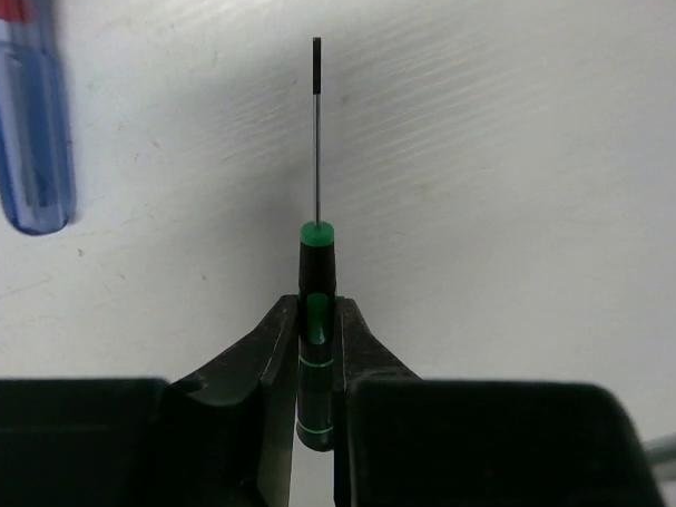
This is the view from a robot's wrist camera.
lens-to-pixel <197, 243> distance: 16.9 centimetres
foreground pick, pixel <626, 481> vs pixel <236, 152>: pixel <626, 481>
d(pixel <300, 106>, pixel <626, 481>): 13.9 centimetres
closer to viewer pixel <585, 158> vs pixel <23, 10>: pixel <23, 10>
